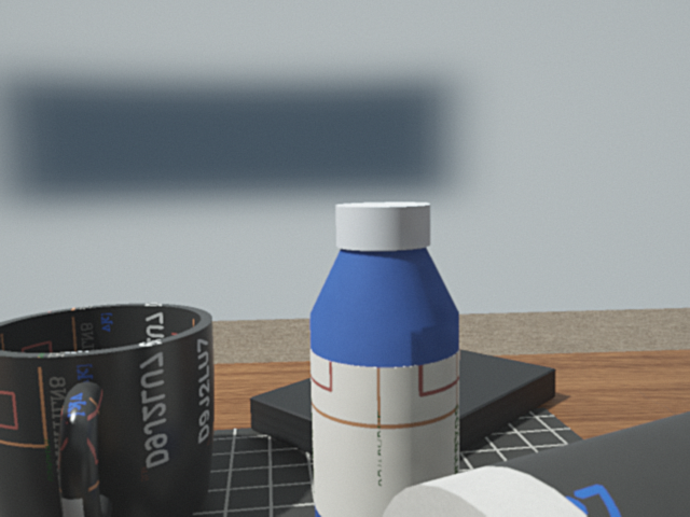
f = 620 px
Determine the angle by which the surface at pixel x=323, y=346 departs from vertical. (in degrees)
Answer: 0
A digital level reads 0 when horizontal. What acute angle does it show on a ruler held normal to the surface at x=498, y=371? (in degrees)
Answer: 90
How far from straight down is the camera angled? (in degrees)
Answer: 83
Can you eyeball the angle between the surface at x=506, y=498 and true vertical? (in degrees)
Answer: 89
